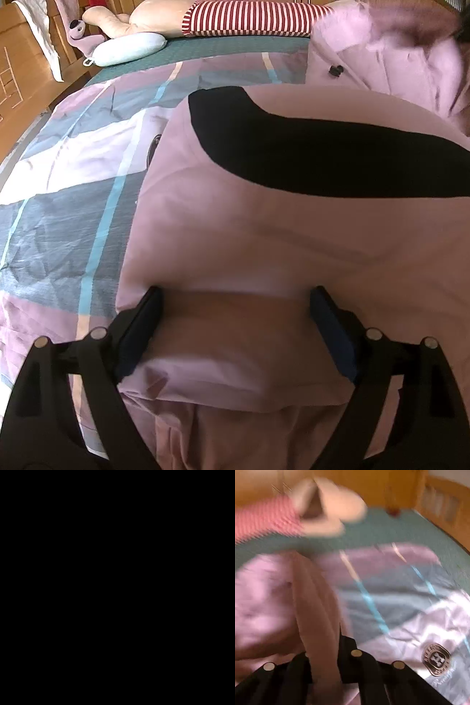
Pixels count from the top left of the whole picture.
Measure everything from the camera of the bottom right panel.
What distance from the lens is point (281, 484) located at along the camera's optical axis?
57.9cm

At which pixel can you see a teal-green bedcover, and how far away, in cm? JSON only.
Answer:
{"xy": [390, 529], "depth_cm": 65.0}

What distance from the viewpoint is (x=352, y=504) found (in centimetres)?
55.1

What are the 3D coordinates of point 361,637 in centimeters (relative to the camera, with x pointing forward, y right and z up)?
(26.1, 1.9, -10.0)

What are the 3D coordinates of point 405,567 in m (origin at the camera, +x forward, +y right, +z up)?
(0.428, 0.177, 0.065)

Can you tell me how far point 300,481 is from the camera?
0.623 meters

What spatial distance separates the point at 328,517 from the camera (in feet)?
1.721

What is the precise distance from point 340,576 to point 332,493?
401 mm

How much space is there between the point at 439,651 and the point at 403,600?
0.534ft

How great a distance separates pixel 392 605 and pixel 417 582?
0.134 m

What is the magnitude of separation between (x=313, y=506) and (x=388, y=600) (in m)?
0.457

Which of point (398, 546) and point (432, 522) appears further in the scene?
point (432, 522)

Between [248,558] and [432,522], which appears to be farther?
[432,522]

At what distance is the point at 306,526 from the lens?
0.490 m

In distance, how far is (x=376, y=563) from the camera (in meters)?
0.427

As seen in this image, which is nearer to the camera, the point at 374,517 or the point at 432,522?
the point at 374,517

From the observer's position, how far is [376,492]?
865 millimetres

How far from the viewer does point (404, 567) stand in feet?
1.402
